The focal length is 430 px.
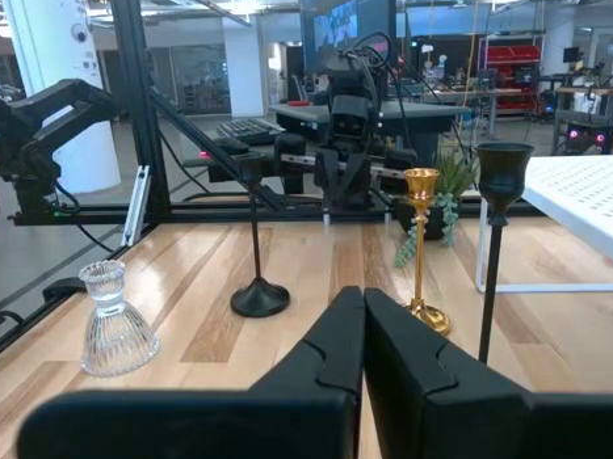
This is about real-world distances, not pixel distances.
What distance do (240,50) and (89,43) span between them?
3.590 feet

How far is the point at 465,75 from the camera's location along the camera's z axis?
356.6 cm

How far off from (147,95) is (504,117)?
3.697m

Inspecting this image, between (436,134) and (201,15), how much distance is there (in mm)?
2867

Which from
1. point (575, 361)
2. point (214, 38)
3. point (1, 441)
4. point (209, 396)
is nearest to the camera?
point (209, 396)

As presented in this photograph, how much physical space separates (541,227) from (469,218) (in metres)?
0.114

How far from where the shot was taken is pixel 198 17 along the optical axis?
3308 millimetres

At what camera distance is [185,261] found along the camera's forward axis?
2.005ft

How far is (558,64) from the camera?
138.85 inches

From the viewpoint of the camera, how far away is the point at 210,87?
3440 mm

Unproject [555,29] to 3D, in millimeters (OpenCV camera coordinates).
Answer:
(2082, -1671, 3455)

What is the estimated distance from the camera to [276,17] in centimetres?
327.4

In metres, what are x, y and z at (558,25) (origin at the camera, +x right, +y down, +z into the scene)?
(2.100, -1.700, 3.447)

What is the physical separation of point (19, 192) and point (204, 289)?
1.564 feet

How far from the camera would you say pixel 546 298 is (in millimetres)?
462

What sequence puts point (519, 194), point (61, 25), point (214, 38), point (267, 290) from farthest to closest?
point (214, 38), point (61, 25), point (267, 290), point (519, 194)

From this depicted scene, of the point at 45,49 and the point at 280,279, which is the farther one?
the point at 45,49

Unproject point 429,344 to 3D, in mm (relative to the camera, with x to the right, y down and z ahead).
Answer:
(21, 20, 73)

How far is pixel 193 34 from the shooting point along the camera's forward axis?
3.336 m

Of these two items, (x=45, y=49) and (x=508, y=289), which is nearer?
(x=508, y=289)

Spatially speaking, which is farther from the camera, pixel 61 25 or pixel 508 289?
pixel 61 25

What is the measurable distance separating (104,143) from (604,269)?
302.9 cm

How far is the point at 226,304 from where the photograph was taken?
1.611 feet
